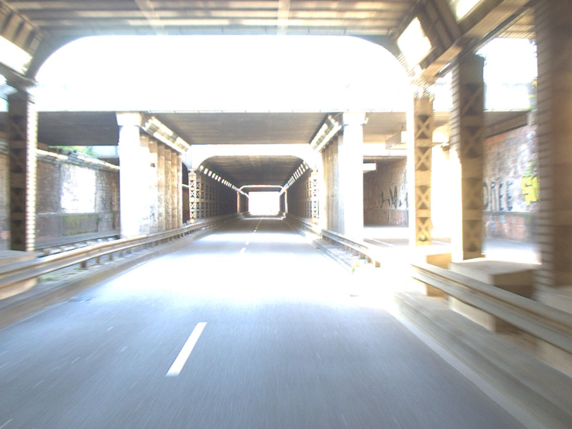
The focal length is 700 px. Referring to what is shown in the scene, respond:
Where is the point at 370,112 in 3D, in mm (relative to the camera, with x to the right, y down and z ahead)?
(2912, -3357, 24068)

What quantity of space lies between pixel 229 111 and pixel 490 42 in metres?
14.2

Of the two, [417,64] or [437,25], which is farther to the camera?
[417,64]

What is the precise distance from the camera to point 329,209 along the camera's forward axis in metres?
32.4

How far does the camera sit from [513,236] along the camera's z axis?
25.7m

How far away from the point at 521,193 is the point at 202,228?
24.5 metres

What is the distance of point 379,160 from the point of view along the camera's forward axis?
47.9m

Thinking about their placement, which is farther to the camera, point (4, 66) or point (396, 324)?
point (4, 66)

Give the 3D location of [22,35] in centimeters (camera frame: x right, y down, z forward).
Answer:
(-467, -301, 1239)

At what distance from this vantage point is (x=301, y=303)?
478 inches

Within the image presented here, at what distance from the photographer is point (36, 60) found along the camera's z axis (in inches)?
530

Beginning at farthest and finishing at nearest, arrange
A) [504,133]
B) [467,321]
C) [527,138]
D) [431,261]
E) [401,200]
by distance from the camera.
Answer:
[401,200] > [504,133] > [527,138] > [431,261] > [467,321]

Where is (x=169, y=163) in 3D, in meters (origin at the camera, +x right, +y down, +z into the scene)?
(-5.34, -2.25, 32.19)

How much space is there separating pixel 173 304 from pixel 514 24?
6817mm

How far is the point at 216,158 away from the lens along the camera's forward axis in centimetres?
4683

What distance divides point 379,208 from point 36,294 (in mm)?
47611

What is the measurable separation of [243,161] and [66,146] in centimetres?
1583

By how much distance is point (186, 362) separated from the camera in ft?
23.3

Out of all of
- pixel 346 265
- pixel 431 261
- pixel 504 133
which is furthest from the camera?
pixel 504 133

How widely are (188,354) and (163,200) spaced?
913 inches

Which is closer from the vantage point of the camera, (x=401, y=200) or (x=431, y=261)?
(x=431, y=261)

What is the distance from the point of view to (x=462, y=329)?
27.0 feet

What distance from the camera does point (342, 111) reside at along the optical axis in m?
24.0
